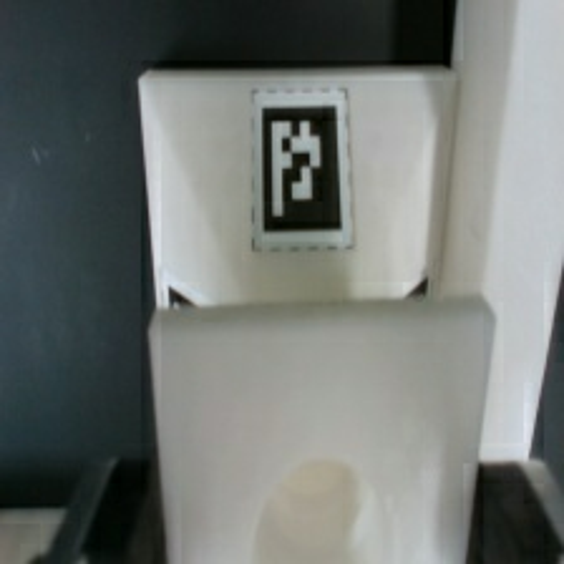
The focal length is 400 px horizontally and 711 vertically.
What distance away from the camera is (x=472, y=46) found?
10.2cm

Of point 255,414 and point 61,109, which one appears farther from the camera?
point 61,109

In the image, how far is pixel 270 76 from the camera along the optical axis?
0.339 ft

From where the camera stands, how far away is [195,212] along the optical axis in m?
0.105

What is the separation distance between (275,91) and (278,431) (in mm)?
57

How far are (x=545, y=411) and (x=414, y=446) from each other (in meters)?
0.107

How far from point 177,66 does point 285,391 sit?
7.3 centimetres

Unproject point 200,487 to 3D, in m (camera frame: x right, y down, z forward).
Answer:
(-0.014, 0.019, 0.065)

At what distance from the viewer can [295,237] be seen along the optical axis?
103mm

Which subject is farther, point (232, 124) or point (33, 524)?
point (33, 524)

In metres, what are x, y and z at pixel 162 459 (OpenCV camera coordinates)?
(-0.019, 0.016, 0.063)

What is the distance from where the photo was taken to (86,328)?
127 millimetres

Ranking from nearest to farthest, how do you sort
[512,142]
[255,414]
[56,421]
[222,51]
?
1. [255,414]
2. [512,142]
3. [222,51]
4. [56,421]

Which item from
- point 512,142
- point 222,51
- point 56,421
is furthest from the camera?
point 56,421

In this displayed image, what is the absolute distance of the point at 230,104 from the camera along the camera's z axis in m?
0.103

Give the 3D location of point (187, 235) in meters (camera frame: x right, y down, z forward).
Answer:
(-0.026, -0.006, 0.105)

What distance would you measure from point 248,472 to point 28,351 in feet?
0.325

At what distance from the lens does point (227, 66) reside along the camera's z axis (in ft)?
0.368

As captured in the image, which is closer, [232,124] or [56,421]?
[232,124]

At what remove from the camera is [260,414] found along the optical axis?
0.061 m

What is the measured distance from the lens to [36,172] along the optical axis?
0.116 metres

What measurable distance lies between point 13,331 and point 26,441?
2.4cm

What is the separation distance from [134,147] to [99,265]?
2.5 centimetres
